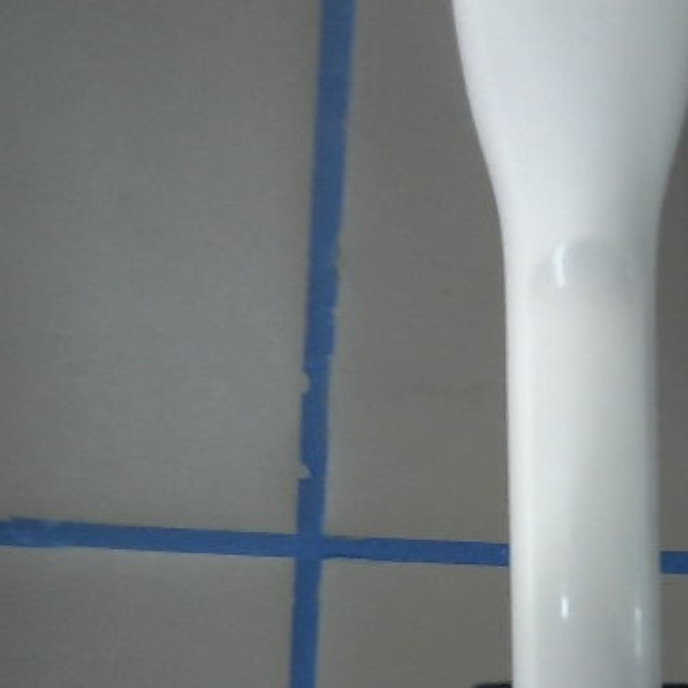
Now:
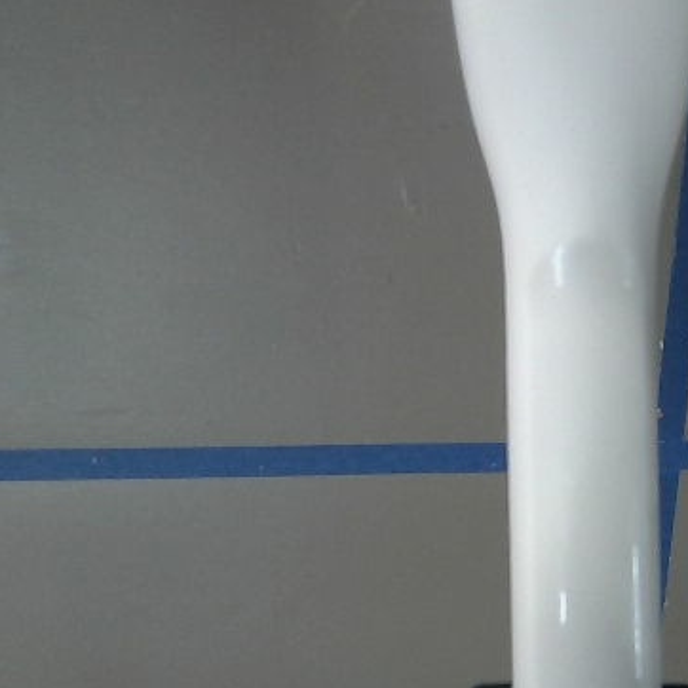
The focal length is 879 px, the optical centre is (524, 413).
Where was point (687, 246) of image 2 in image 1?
out of view
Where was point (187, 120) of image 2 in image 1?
hidden
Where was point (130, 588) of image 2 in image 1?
[505, 648]
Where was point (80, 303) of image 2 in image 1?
hidden
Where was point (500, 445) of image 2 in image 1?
out of view
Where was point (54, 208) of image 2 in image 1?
hidden
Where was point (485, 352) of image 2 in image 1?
out of view
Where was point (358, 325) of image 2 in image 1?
out of view
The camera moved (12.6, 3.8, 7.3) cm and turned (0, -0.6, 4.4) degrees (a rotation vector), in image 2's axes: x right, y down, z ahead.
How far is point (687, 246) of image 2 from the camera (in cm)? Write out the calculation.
Match in image 1: out of view, so can't triangulate
Depth: about 25.7 cm
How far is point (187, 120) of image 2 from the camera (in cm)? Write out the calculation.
Match in image 1: hidden, so can't triangulate
Depth: about 22.9 cm
